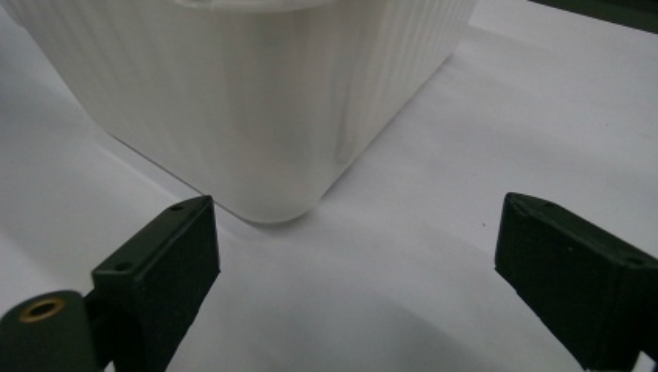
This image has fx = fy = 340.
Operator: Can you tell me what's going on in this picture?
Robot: Two dark gripper fingers are held open over a white surface, with the rounded corner of a ribbed, translucent whitish container just beyond them.
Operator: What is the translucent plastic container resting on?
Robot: a white surface
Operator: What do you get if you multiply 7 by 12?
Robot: 84
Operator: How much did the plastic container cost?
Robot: The photo can't show what the container cost.
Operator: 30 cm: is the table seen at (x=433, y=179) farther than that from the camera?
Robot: No
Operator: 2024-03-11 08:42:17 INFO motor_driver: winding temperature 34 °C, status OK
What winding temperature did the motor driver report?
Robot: 34 °C
